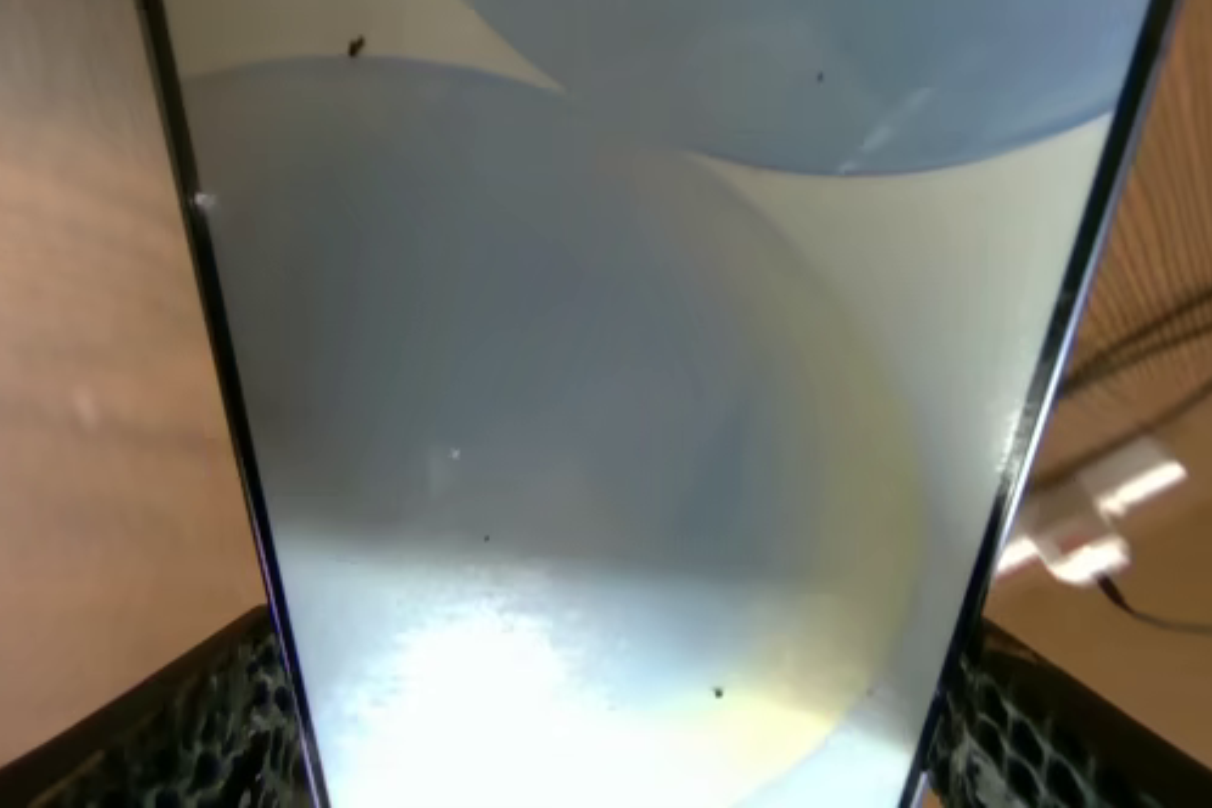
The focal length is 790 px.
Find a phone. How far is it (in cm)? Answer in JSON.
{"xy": [648, 195], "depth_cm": 6.4}
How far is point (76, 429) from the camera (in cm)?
19.3
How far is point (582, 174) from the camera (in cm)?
6.3
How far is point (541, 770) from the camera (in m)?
0.094
